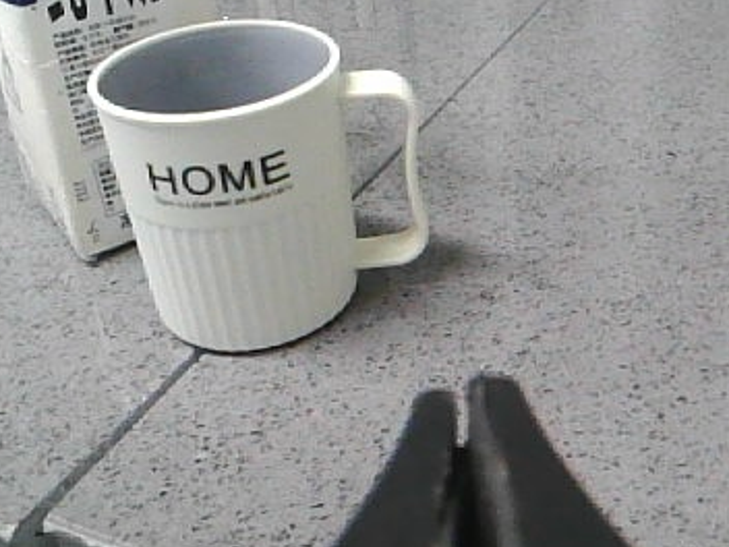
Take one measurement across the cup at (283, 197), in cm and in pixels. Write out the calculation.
True size ≈ 11.6 cm
Endpoints: (228, 20), (323, 325)
Size in the image = √((323 − 228)² + (325 − 20)²) = 319 px
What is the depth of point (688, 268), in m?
0.391
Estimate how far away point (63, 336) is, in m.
0.377
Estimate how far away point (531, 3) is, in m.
0.645
